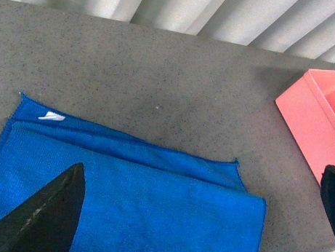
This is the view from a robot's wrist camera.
* **distance camera to the towel at pixel 138,213 (inches):** 14
* **how much farther pixel 114,91 is than pixel 69,204 (inches):** 13
* **pixel 174,200 depth estimate (inches):** 15
* **pixel 216,124 z-depth (inches):** 20
* **measured depth of pixel 163,180 (inches):** 15
